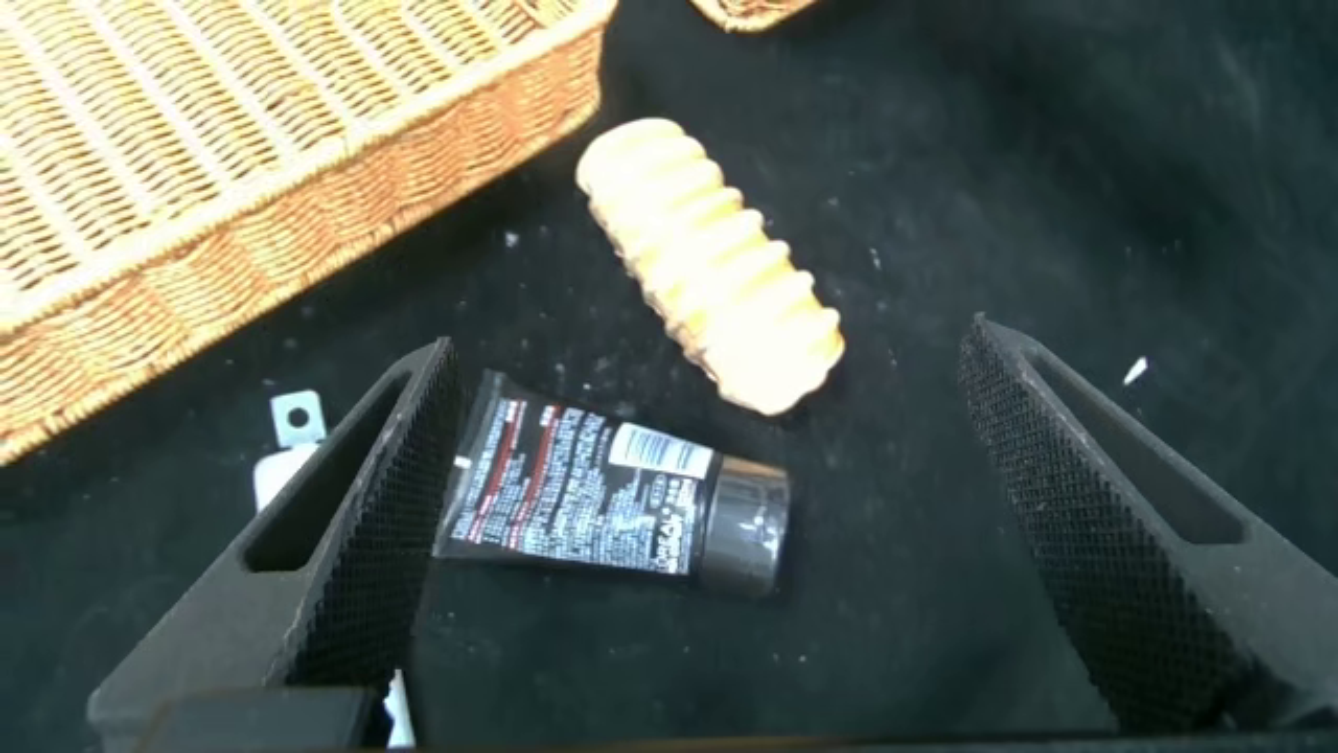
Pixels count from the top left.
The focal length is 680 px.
**The ridged bread roll width?**
Approx. 6.1 centimetres

**Roughly how long would you say the ridged bread roll is?**
Approx. 14.3 centimetres

**Give me the range from the camera to the black tube.**
Approx. 24.8 centimetres

